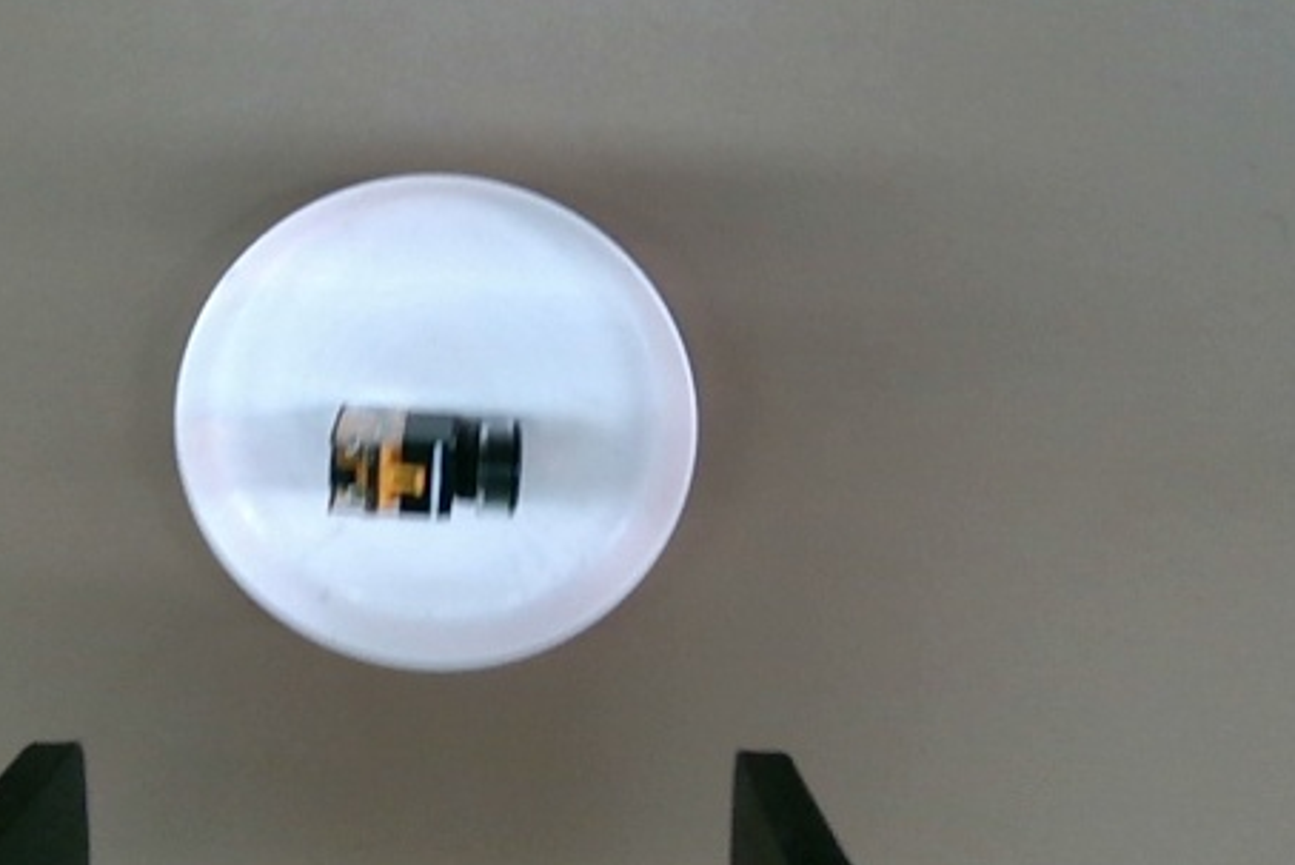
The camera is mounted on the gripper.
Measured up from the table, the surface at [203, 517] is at 1.6 centimetres.
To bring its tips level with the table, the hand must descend 24.7 centimetres.
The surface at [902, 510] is 0.0 centimetres above the table.
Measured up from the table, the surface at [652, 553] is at 1.6 centimetres.
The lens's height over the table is 38.9 centimetres.
